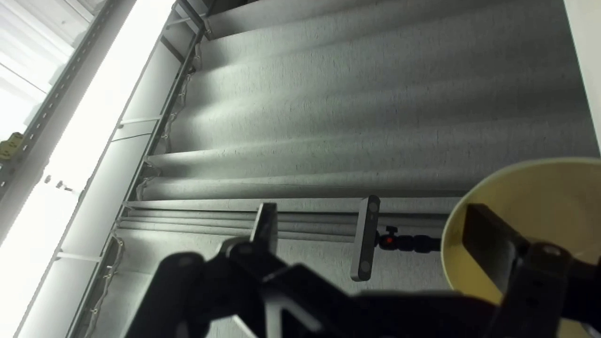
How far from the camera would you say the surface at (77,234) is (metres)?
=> ~1.544 metres
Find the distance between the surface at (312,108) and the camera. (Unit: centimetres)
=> ~135.2 centimetres
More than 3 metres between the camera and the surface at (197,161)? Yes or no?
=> No
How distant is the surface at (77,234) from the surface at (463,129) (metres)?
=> ~1.627 metres
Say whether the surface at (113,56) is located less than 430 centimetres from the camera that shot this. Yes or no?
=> Yes
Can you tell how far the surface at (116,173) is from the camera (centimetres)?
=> ~173.6 centimetres
